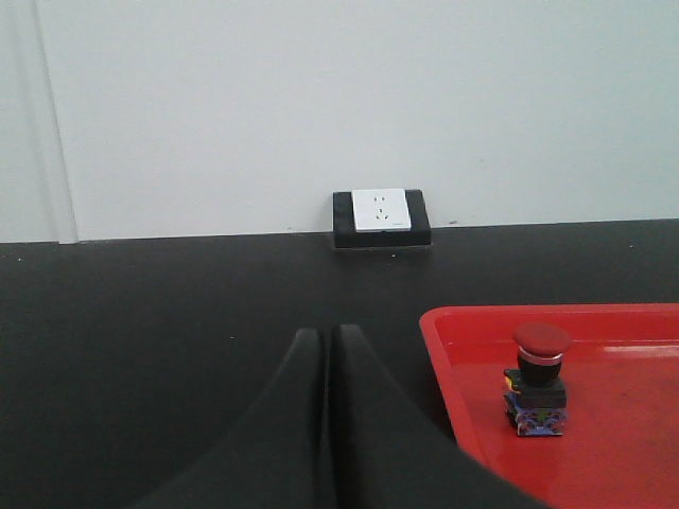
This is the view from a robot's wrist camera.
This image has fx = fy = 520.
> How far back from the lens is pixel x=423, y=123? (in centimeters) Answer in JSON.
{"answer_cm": 82.6}
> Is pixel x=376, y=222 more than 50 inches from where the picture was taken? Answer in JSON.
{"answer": false}
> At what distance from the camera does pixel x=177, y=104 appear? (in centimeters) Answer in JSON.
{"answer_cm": 80.6}
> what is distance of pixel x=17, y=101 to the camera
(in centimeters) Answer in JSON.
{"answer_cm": 79.2}
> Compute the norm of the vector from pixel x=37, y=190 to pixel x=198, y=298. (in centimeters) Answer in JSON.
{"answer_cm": 39.1}
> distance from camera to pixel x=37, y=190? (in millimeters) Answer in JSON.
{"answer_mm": 837}
